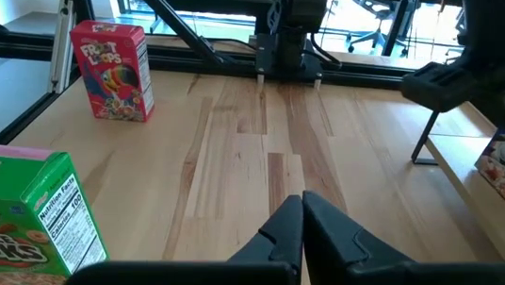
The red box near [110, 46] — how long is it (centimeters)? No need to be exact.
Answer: That's around 12 centimeters.
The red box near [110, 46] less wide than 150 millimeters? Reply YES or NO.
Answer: YES
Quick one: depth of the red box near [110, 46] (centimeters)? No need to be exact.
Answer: Somewhere near 36 centimeters.
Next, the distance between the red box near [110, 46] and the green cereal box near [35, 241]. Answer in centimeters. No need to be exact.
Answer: Just about 26 centimeters.
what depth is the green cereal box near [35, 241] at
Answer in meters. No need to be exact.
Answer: It's roughly 0.18 meters from the lens.
